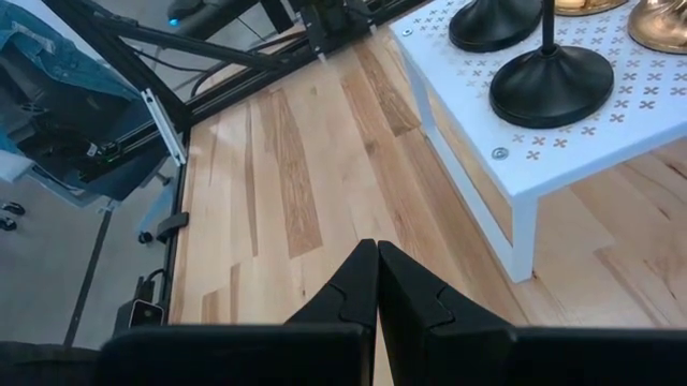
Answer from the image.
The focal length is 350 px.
- What's the depth of point (x=386, y=97) in this frame? Tell me briefly.
- The distance between the lens and point (x=386, y=97) is 52.9 cm.
- How much greater is the camera distance to point (x=231, y=68) than to point (x=513, y=309)? Tell me briefly.
- Relative to point (x=513, y=309), point (x=231, y=68) is further back by 47.0 cm.
- Which has the larger depth value, point (x=443, y=263) or point (x=225, y=165)? Tell me briefly.
- Between point (x=443, y=263) and point (x=225, y=165), the one lying at greater depth is point (x=225, y=165).
- What is the depth value of point (x=603, y=235)? Tell me briefly.
- From the viewpoint of this photo, point (x=603, y=235) is 30.3 cm away.
- What's the as-the-crow-flies distance from point (x=225, y=165) to point (x=231, y=68)? Tell me briefly.
- Measured in 3D, the distance from point (x=225, y=165) to point (x=231, y=68) is 29.0 cm.
- What is the distance between the camera and point (x=514, y=318)? Tell me briefly.
- Along the camera's viewing axis, point (x=514, y=318) is 29.4 cm out.
- Between point (x=513, y=309) and point (x=603, y=235), what's the distance? Tell me briefly.
- From point (x=513, y=309) to point (x=603, y=235) it is 10.4 cm.
